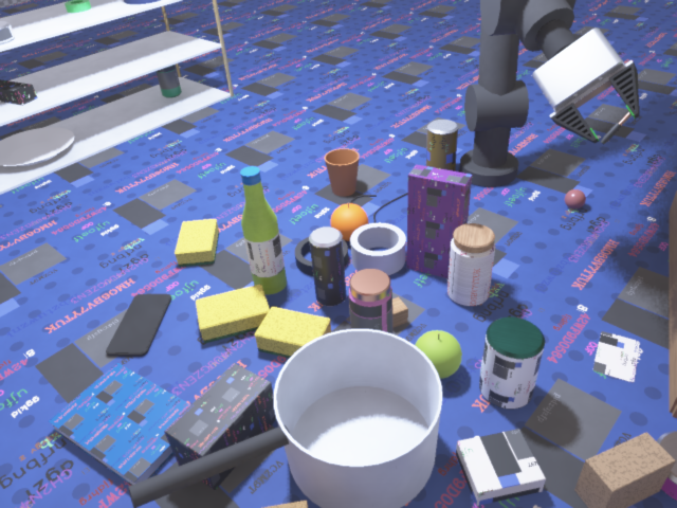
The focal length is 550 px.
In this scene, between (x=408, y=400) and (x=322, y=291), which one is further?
(x=322, y=291)

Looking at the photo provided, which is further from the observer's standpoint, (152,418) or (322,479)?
(152,418)

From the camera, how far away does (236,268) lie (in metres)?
1.044

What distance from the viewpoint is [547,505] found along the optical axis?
653 millimetres

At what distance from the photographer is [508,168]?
1200 millimetres

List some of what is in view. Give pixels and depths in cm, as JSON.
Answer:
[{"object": "box", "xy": [435, 216], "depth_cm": 91.5}, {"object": "sponge", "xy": [289, 331], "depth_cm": 85.1}]

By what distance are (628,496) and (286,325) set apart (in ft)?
1.639

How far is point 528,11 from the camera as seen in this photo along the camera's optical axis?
758 millimetres

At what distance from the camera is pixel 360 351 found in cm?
76.1

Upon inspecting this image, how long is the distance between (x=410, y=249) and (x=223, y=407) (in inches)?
17.38

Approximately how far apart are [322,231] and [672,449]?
0.552 meters

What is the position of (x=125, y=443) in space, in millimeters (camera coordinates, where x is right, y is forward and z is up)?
(-282, 733, -251)

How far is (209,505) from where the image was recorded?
0.679 metres

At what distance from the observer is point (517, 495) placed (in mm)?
660

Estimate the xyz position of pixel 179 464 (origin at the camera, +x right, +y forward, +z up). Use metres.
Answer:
(-0.207, 0.719, -0.272)

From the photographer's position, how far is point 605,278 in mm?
956

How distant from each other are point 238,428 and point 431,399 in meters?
0.246

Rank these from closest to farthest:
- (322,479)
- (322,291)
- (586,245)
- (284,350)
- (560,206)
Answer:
(322,479)
(284,350)
(322,291)
(586,245)
(560,206)
